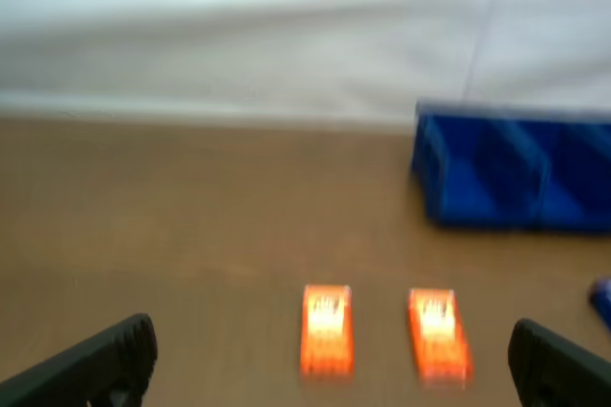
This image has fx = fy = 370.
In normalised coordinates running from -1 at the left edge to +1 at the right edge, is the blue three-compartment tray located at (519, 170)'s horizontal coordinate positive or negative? positive
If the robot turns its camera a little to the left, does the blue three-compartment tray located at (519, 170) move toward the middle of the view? no
